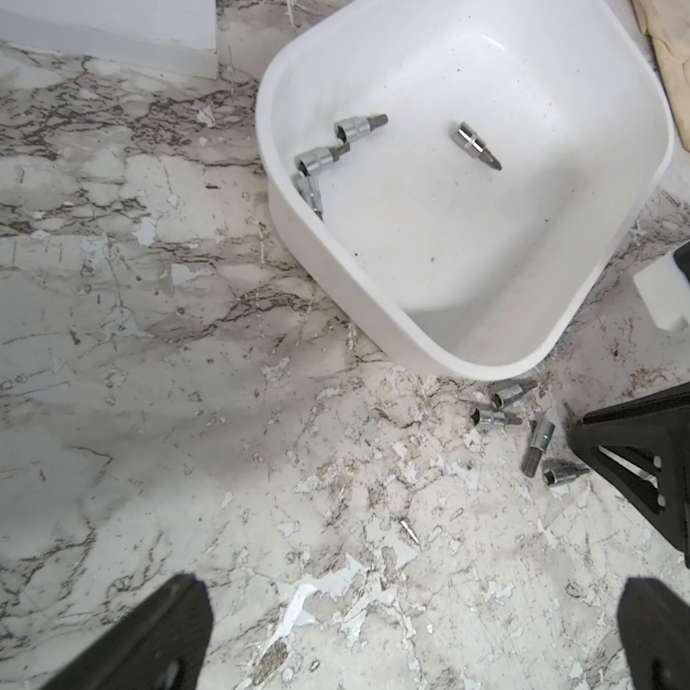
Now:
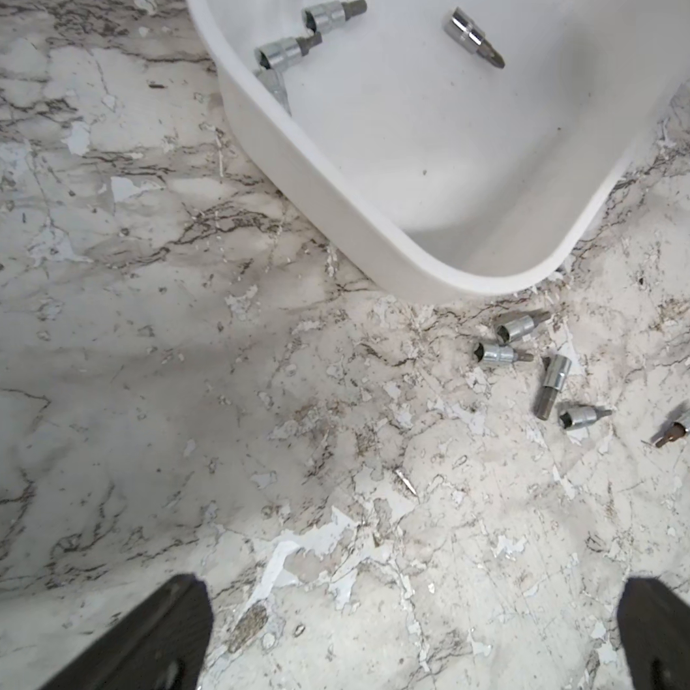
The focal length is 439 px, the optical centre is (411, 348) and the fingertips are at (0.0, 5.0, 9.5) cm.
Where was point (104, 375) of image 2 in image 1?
[157, 435]
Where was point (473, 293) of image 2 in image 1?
[470, 376]
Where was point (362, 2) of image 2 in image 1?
[384, 116]
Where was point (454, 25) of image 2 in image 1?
[460, 135]
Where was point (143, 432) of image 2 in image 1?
[188, 486]
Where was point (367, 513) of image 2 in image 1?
[376, 560]
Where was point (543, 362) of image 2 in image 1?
[530, 426]
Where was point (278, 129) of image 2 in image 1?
[308, 226]
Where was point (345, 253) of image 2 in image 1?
[363, 329]
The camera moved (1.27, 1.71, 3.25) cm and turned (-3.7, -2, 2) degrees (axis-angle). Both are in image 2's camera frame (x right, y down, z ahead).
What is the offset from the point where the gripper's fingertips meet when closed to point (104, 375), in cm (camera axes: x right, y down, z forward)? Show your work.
In image 1: (157, 435)
Lens distortion: small
With the camera's turn undone = (157, 435) rotated by (3.7, 2, -2) degrees = (182, 413)
Disparity in x = 182 - 104 = 78 px
Pixels from centre = 182 - 411 = -229 px
Depth = (focal length · move right - pixels from centre · move ahead) / disparity = (439 · 1.27 - (-229) · 3.25) / 78 = (557.53 - (-744.25)) / 78 = 1301.78 / 78 = 16.7 cm
Right of the camera = (x - centre x) · depth / focal length = (104 - 411) · 16.7 / 439 = -11.7 cm
Down from the camera = (y - centre y) · depth / focal length = (375 - 348) · 16.7 / 439 = 1.0 cm
Offset = (right, down, depth) - fingertips = (-11.7, 1.0, 16.7) - (0.0, 5.0, 9.5) = (-11.7, -4.0, 7.2) cm
Between the fingers? no
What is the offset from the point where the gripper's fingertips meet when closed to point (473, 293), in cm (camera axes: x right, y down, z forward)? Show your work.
In image 1: (470, 376)
Lens distortion: small, but non-square pixels can throw off triangulation
Depth ≈ 15.3 cm
Right of the camera = (x - centre x) · depth / focal length = (473 - 411) · 15.3 / 439 = 2.2 cm
Down from the camera = (y - centre y) · depth / focal length = (293 - 348) · 15.3 / 439 = -1.9 cm
Offset = (right, down, depth) - fingertips = (2.2, -1.9, 15.3) - (0.0, 5.0, 9.5) = (2.2, -6.9, 5.8) cm
Between the fingers? no
